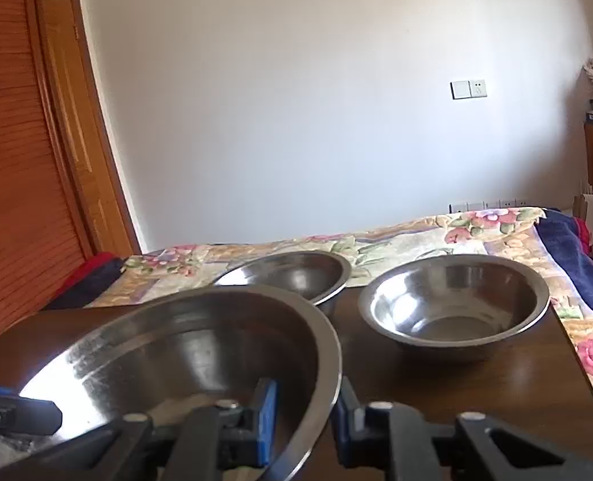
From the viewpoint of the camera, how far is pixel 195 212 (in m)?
2.354

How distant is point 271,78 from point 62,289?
4.601 ft

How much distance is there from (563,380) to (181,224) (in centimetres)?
235.1

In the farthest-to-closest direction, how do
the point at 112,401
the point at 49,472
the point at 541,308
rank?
the point at 541,308 → the point at 112,401 → the point at 49,472

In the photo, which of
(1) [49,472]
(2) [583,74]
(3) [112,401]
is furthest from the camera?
(2) [583,74]

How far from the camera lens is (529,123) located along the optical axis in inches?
69.71

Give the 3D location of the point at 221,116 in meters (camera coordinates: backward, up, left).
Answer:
(-2.138, 0.661, 0.391)

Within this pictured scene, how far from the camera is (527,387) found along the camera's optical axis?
216 mm

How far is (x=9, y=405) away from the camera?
15.3 cm

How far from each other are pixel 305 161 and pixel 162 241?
100.9cm

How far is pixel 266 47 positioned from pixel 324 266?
1.893 meters

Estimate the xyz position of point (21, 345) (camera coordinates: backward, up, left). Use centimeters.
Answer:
(-44.6, -12.4, 35.6)

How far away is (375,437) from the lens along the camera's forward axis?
0.085 m

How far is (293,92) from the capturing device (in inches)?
79.22

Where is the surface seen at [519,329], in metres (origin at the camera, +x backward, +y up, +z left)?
(-0.212, -0.048, -0.127)

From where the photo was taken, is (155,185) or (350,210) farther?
(155,185)

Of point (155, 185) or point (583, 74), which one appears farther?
point (155, 185)

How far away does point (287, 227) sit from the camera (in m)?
2.250

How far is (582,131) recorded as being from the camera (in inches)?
66.73

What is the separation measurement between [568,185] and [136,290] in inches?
78.56

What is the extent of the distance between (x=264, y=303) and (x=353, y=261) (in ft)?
3.421

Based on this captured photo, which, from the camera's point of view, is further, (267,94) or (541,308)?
(267,94)

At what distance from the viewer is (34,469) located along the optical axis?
5.7 centimetres
